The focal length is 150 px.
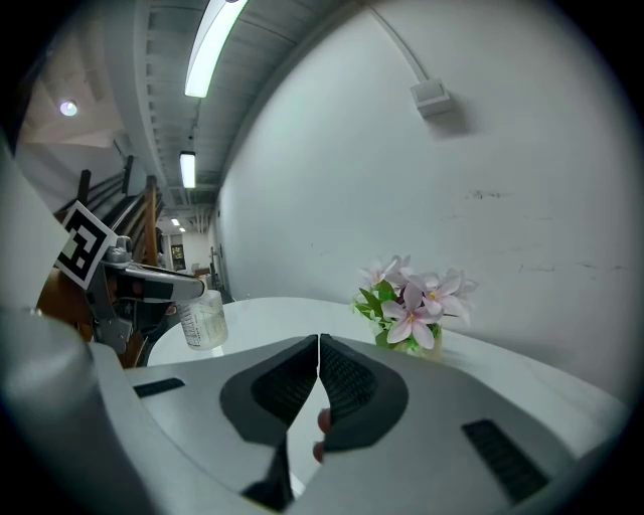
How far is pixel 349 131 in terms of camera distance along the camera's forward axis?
0.423m

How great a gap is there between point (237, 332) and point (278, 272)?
56.1 cm

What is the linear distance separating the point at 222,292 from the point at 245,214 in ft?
8.597

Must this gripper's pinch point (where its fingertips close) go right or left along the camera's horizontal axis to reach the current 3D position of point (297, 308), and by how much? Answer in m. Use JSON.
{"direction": "left", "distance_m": 0.080}

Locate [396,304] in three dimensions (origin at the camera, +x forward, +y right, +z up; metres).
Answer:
(0.170, 0.091, -0.055)

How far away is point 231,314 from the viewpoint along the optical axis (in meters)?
0.479

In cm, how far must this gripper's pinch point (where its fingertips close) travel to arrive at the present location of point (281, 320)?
37.8

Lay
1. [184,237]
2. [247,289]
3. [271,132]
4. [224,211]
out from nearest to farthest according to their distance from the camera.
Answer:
1. [271,132]
2. [247,289]
3. [224,211]
4. [184,237]

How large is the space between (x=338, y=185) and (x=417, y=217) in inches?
11.23

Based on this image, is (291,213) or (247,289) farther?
(247,289)

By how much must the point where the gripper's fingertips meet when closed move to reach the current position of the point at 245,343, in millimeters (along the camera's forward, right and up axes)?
(218, -183, -157)

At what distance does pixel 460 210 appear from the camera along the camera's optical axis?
256 millimetres

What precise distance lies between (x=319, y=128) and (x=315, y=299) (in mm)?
742

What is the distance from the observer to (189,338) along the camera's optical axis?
14.7 centimetres

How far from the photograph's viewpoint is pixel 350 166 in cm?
44.7

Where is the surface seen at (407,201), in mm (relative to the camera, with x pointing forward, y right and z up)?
(343, 216, 145)

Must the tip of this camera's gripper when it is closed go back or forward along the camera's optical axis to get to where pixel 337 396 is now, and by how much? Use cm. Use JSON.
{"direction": "back", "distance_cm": 2.9}

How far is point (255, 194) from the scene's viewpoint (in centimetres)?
108.8

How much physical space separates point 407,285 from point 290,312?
0.416 m

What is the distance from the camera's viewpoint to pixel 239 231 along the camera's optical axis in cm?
152.3

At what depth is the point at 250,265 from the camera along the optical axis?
135.5cm

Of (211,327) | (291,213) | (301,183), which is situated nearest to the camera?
(211,327)

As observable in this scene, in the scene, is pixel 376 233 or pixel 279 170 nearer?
pixel 376 233

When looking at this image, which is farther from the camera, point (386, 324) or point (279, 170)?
point (279, 170)

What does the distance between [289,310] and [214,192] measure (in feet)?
12.812

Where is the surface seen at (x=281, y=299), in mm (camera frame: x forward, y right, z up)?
(616, -171, -170)

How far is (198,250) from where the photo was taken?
3461mm
